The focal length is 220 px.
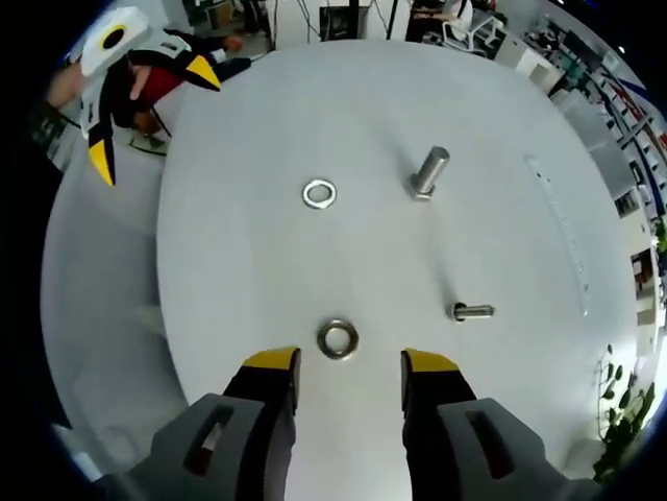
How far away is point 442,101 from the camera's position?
27.7 cm

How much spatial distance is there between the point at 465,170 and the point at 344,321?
0.758ft

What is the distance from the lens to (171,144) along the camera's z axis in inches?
9.68

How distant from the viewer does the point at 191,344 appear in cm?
17.4

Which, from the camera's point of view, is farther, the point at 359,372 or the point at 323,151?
the point at 323,151

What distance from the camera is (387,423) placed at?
16.0cm

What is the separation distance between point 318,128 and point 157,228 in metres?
0.241

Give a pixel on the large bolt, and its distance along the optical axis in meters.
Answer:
(429, 171), 0.180 meters

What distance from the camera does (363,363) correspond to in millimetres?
176

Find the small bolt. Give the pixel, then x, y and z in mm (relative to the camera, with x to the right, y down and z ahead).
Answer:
(472, 311), at (107, 46, 154)

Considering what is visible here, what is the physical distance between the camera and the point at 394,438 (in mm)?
154

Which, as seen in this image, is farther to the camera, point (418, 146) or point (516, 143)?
point (516, 143)

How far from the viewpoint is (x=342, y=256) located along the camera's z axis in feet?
0.662

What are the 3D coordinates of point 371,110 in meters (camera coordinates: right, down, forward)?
(0.042, -0.201, 0.259)

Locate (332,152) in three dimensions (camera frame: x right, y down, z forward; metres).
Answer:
(-0.010, -0.116, 0.234)

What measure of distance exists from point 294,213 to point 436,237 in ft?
0.472

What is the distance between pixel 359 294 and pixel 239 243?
0.126m

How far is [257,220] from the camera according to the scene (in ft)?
0.689
